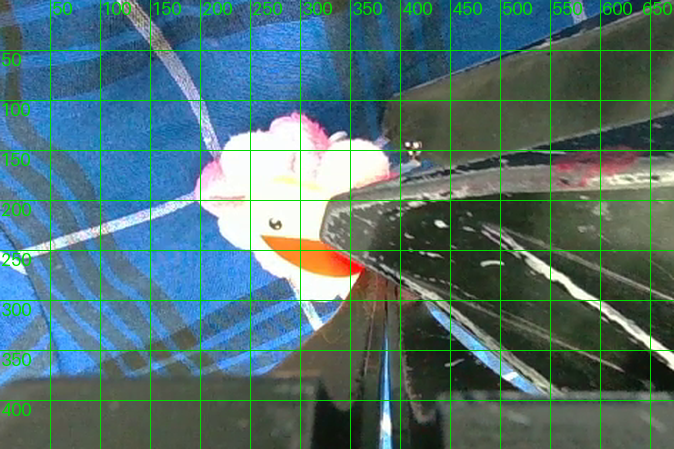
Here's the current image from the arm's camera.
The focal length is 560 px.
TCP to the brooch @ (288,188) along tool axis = 8 millimetres
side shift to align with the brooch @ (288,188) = Left 24 millimetres
